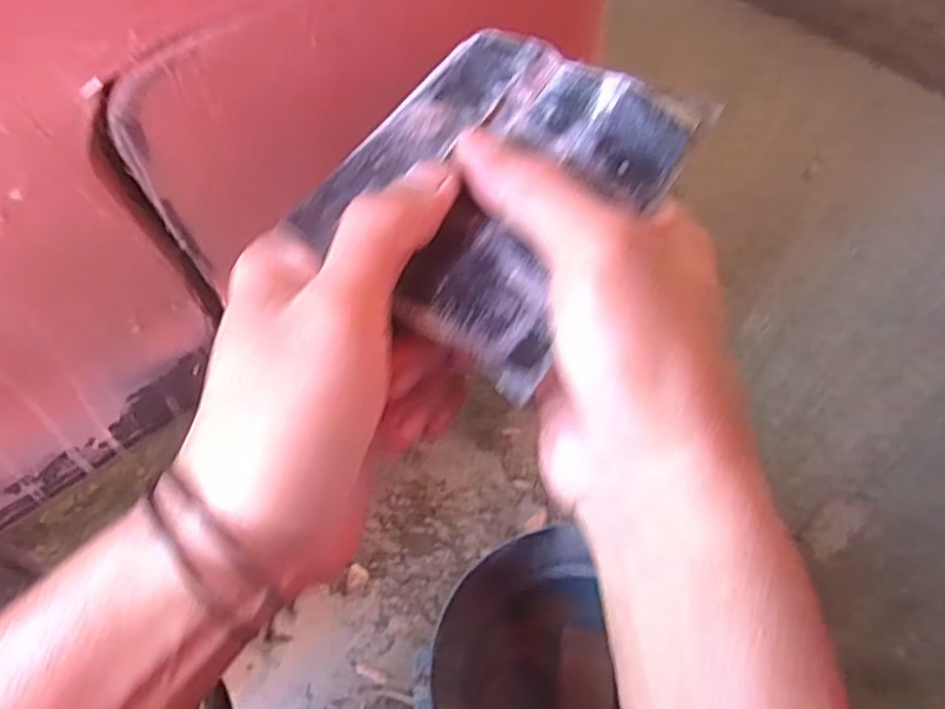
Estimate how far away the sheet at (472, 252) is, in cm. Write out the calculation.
Edge pixels: (614, 70), (421, 335)
Real size ≈ 11.3 cm
Apparent size = √((614 - 421)² + (335 - 70)²) = 328 px
Focal length ≈ 700 px
Depth = focal length × real size / apparent size = 700 × 11.3 / 328 = 24.1 cm
